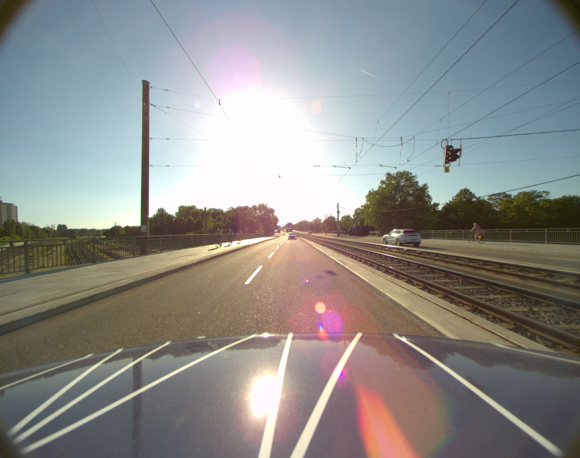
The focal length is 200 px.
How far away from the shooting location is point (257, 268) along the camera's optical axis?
8.93 metres

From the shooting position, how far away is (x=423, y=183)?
147 feet

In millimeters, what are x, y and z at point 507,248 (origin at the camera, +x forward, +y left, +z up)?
(15224, -16165, -1257)

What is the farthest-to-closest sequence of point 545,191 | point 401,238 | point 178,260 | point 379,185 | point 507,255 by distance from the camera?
point 545,191 → point 379,185 → point 401,238 → point 507,255 → point 178,260

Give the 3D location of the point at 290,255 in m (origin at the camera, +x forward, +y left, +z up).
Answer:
(13.26, 0.02, -1.59)

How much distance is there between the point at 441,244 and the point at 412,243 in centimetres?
626

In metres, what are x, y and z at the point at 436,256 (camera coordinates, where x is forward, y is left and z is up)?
(10.86, -7.74, -1.37)

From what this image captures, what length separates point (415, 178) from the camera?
4353 centimetres

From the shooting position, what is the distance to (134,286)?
6.08 meters

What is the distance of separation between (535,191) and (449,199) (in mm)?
42350

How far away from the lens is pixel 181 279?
24.4 feet

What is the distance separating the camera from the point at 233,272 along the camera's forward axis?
27.8 ft

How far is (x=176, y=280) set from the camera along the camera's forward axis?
735 centimetres

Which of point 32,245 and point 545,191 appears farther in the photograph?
point 545,191

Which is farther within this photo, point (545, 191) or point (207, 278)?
point (545, 191)

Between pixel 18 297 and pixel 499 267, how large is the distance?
14.8m

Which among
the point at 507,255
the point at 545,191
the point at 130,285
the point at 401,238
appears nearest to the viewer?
the point at 130,285

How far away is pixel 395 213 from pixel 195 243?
3756 cm

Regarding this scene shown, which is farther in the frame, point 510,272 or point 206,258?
point 206,258

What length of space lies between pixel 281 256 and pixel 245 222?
65307 mm

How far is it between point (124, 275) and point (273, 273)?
17.9ft

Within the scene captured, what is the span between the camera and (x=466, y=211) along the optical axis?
153 ft

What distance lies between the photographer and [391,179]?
43517mm
